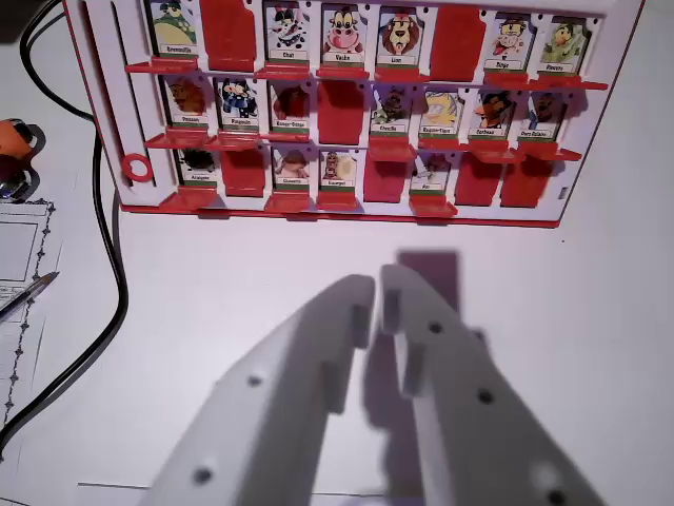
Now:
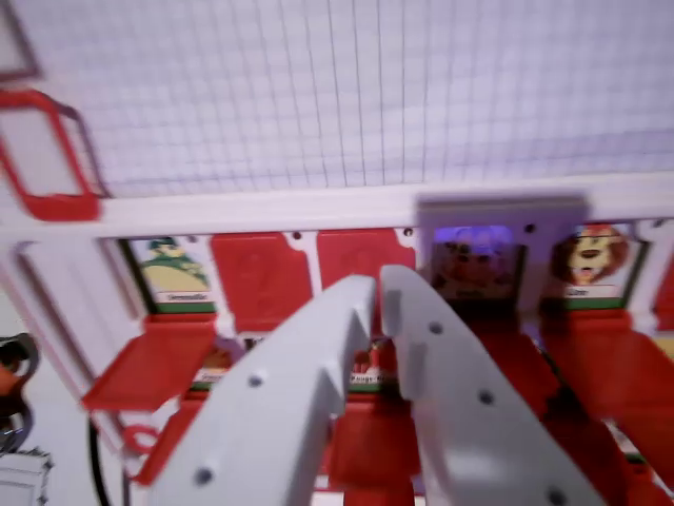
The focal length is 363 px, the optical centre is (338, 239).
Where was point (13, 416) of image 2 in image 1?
[25, 172]
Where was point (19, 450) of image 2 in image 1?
[27, 201]
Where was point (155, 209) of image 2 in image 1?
out of view
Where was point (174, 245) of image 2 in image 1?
[176, 7]
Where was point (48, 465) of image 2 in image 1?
[52, 209]
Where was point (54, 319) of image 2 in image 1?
[93, 54]
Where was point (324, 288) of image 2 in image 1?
[262, 41]
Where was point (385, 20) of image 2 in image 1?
out of view
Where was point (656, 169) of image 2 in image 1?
out of view
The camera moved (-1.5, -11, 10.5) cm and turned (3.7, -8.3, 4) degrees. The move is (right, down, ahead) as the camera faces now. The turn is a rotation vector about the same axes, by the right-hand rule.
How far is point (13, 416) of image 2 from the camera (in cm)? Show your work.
Same point in image 1: (25, 172)
Lens distortion: small
With the camera's turn undone = (25, 172) rotated by (-3.7, 8.3, -4) degrees = (106, 219)
Parallax in y = 219 - 416 = -197 px
Pixels from centre = 219 - 239 = -20 px
Depth = (focal length * move down - pixels from centre * move ahead) / parallax = (363 * (-11) - (-20) * 10.5) / (-197) = (-3993 - (-210)) / (-197) = -3783 / (-197) = 19.2 cm
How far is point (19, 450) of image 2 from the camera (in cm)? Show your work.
Same point in image 1: (27, 201)
Lens distortion: small
With the camera's turn undone = (27, 201) rotated by (-3.7, 8.3, -4) degrees = (108, 245)
Parallax in y = 245 - 450 = -205 px
Pixels from centre = 245 - 239 = 6 px
Depth = (focal length * move down - pixels from centre * move ahead) / parallax = (363 * (-11) - 6 * 10.5) / (-205) = (-3993 - 63) / (-205) = -4056 / (-205) = 19.8 cm
